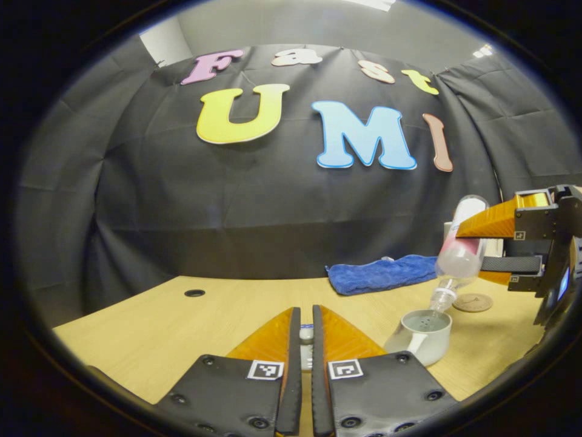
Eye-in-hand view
camera to the spot at (x=160, y=139) longer than camera to the small white teapot lid at (x=307, y=334)? (Y/N) Y.
What's the range from the camera to the pale teapot at (x=424, y=335)? 13.7 centimeters.
Which is farther from the spot the photo was taken from, the folded blue cloth at (x=382, y=273) or the wooden table at (x=207, y=321)? The folded blue cloth.
How far away does the spot at (x=210, y=238) sit from the point where this was shot? 60.6 centimeters.
What depth would a depth sensor at the camera report for the spot at (x=263, y=147)? 61.7 centimeters.
distance from the small white teapot lid at (x=307, y=334) to the folded blue cloth at (x=382, y=273)? 51.1 centimeters.
Let me know the depth of the spot at (x=344, y=255). 63.9 centimeters.
